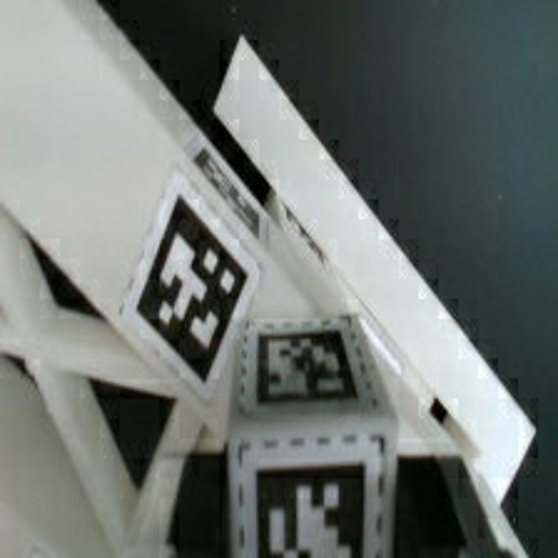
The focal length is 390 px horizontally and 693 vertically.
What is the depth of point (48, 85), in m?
0.090
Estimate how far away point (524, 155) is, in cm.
19.3
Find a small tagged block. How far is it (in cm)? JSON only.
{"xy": [312, 437], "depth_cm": 6.6}
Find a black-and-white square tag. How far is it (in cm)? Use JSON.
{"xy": [193, 280], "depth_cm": 9.6}
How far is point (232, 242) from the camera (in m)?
0.095
